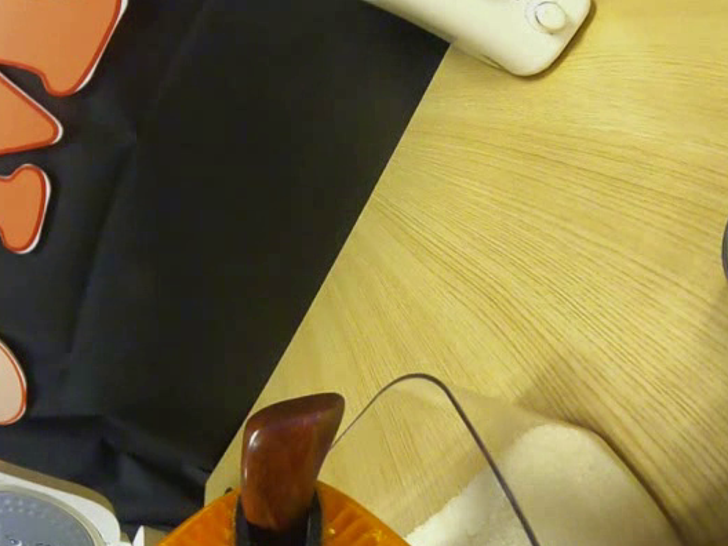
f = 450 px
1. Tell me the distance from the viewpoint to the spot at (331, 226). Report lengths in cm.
~59.8 cm.
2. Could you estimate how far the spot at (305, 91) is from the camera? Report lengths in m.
~0.497 m.
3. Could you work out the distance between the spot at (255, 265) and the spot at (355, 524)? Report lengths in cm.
~51.1 cm.
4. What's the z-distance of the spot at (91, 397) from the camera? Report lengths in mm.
~595 mm.
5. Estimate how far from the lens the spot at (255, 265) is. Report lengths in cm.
~58.5 cm.
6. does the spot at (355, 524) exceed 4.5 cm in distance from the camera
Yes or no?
Yes.
